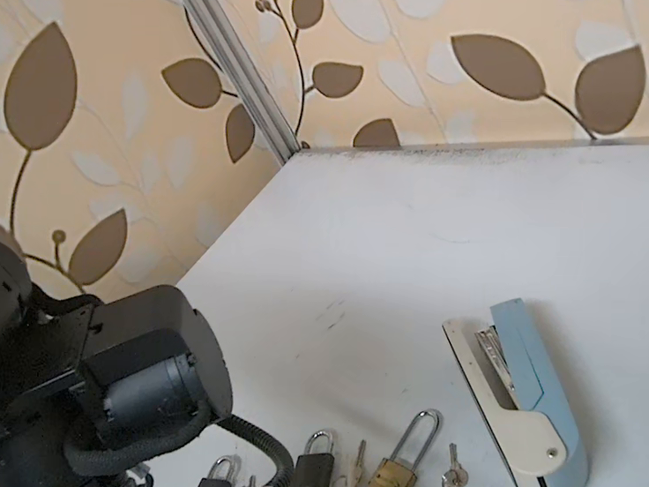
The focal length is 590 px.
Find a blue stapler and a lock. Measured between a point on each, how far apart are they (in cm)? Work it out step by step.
Blue stapler: at (502, 357), depth: about 43.4 cm
Lock: at (396, 475), depth: about 42.4 cm
Difference in the image plane: about 11.0 cm
Depth difference = 43.4 - 42.4 = 1.0 cm
Straight-line distance = sqrt(difference in the image plane^2 + depth difference^2) = sqrt(11.0^2 + 1.0^2) = 11.0 cm
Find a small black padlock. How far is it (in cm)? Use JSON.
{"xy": [314, 468], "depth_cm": 46.6}
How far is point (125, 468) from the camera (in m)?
0.28
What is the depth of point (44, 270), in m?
0.77
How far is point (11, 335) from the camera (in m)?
0.27
